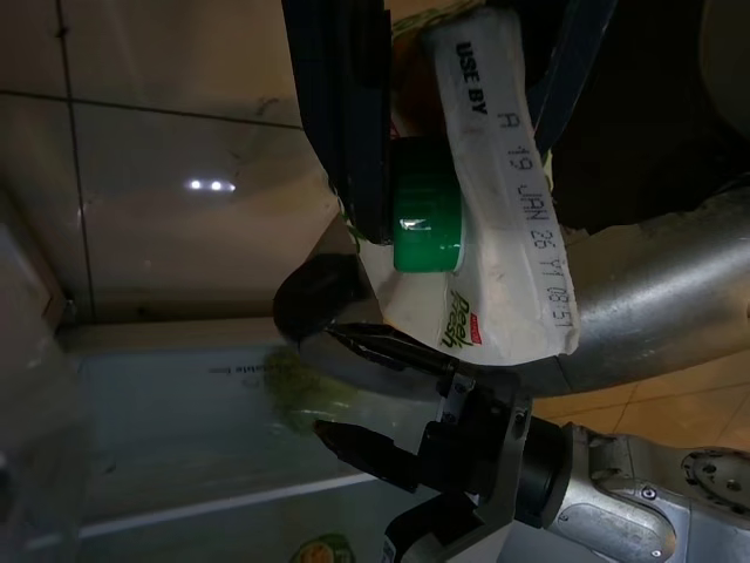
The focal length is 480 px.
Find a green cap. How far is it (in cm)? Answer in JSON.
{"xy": [424, 223], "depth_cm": 8.3}
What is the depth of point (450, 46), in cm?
6.6
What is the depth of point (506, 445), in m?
0.24
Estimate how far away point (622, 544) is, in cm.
24.3
